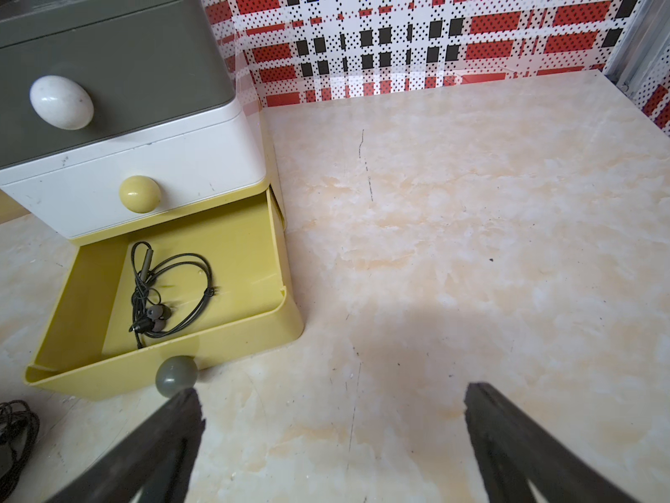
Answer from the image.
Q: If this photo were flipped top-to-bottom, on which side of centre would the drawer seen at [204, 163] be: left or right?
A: Left
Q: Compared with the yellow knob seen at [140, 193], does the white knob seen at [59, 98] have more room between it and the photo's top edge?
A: No
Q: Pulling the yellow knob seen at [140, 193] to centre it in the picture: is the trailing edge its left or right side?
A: Left
